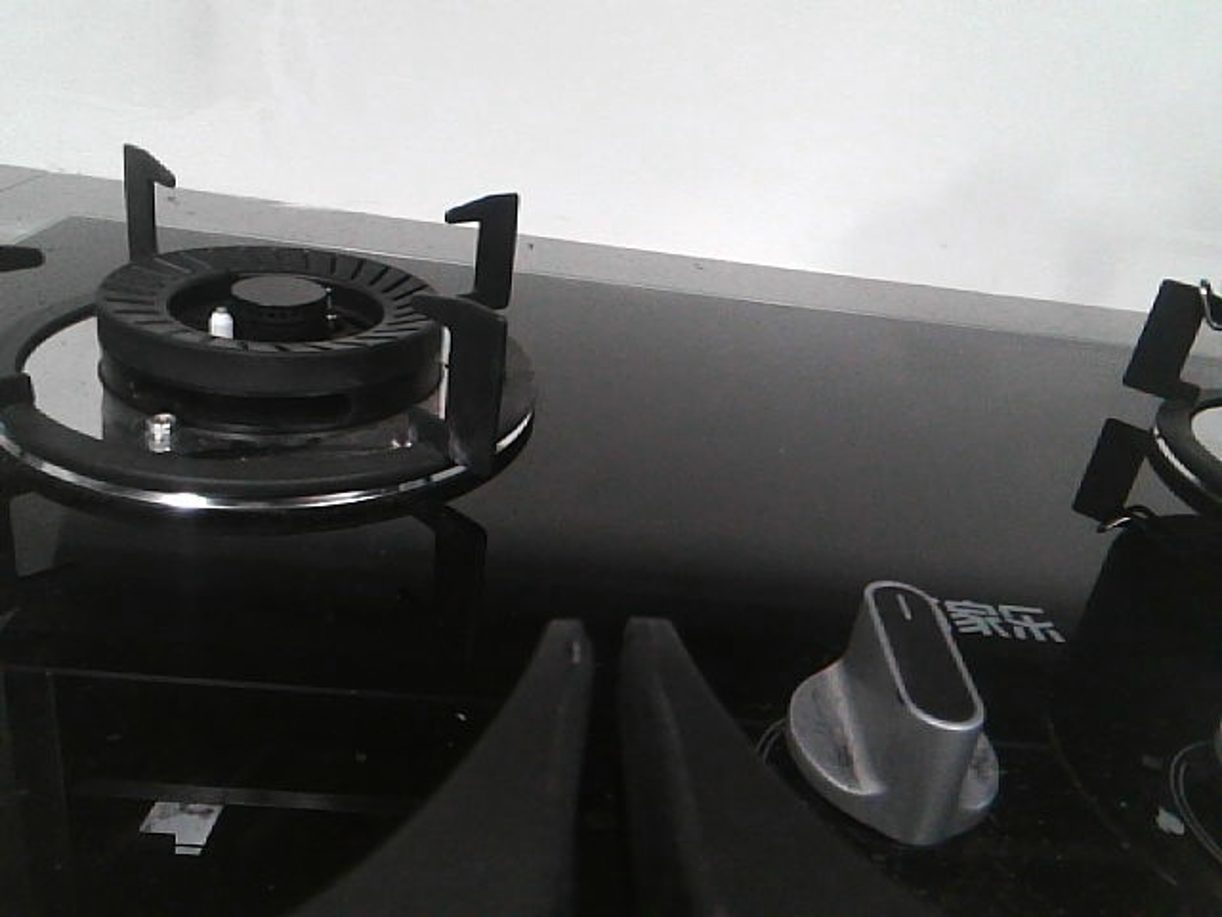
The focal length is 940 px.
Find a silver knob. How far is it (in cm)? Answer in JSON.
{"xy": [896, 713], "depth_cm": 17.6}
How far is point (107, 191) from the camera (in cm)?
54.3
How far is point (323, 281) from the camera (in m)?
0.353
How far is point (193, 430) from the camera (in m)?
0.278
